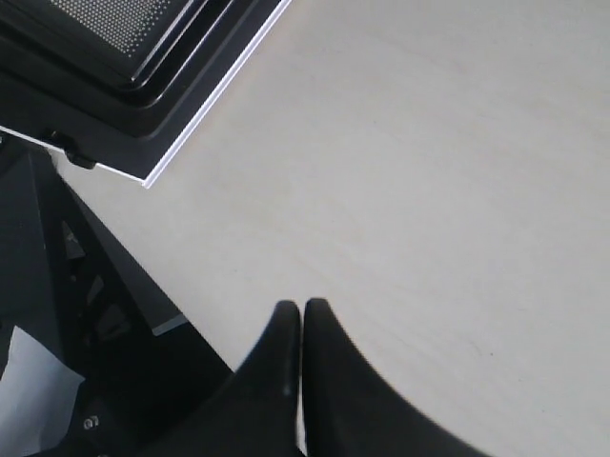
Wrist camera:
In the actual world, the spot at [501, 116] is how far from the spot at [296, 128]?
A) 6.7 cm B) 13.6 cm
B)
The spot at [501, 116] and the spot at [296, 128]: which one is nearer to the camera?
A) the spot at [501, 116] B) the spot at [296, 128]
A)
From where this photo was taken, how far away is the spot at [515, 127]?
A) 28.7 cm B) 90.7 cm C) 51.1 cm
A)
For this image, is the camera closer to the spot at [513, 355] or not, when compared with the spot at [403, 407]?
A) Yes B) No
B)
how far is it the spot at [324, 38] to the spot at [403, 407]
A) 31.9 cm B) 15.0 cm
A)
Find the distance between the spot at [324, 38] and the camera.
A) 94.1 cm B) 154.4 cm C) 34.9 cm D) 57.3 cm
C)
Say the depth of the spot at [266, 381].
A) 3.9 cm B) 16.0 cm C) 32.2 cm D) 7.9 cm
D)
